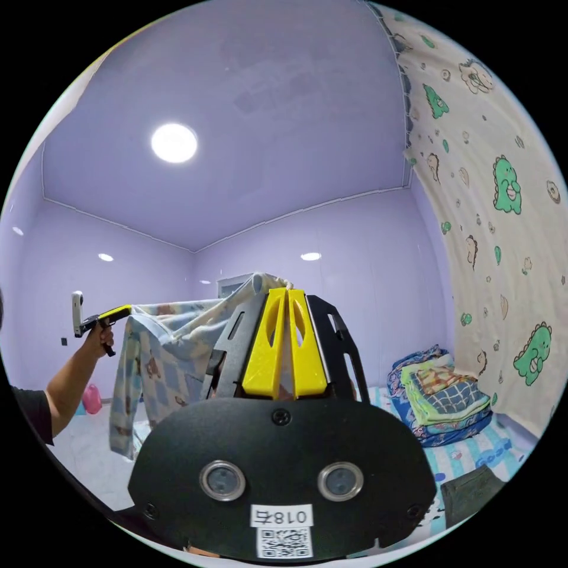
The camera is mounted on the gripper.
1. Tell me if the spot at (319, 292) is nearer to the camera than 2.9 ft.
no
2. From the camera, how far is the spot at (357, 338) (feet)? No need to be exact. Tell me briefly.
5 ft, roughly.
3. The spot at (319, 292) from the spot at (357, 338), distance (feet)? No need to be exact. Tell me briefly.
About 2 ft.
